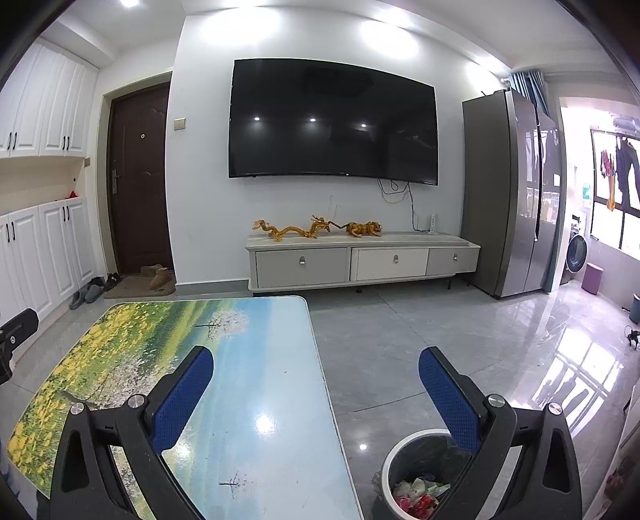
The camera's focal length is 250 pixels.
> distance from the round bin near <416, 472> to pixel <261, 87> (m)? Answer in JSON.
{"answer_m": 2.01}
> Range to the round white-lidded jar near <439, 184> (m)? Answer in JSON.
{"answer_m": null}
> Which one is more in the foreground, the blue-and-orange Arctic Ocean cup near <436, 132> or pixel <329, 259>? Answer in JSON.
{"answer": null}
